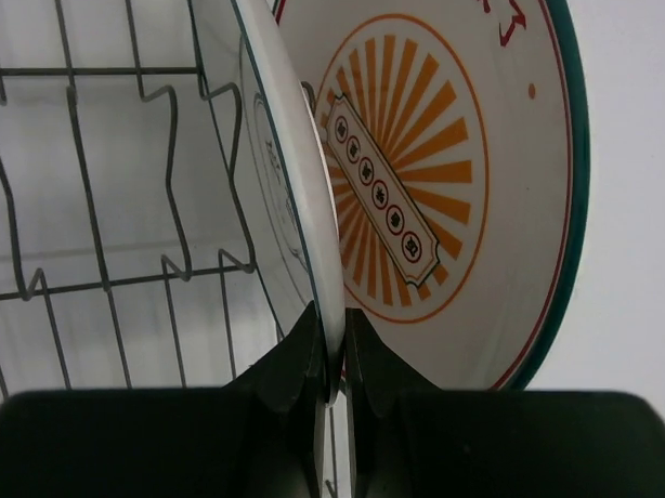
[request] Measure the ringed plate located at <295, 172> to the spot at pixel <40, 357>, straight line. Give it in centimetres.
[reply] ~23.6 centimetres
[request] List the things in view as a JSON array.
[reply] ["gripper fingers", "plate with orange ray design", "white plate with dark rim", "wire rack"]
[request] Please report the distance between the lens and the point located at <441, 172>. Give it in centimetres.
[reply] Roughly 13.7 centimetres.
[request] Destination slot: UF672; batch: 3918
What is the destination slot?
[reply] The destination slot is UF672.
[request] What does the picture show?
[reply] A dark gripper is at the edge of a white plate in a wire rack, next to another plate with an orange ray design.
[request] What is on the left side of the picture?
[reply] A wire rack
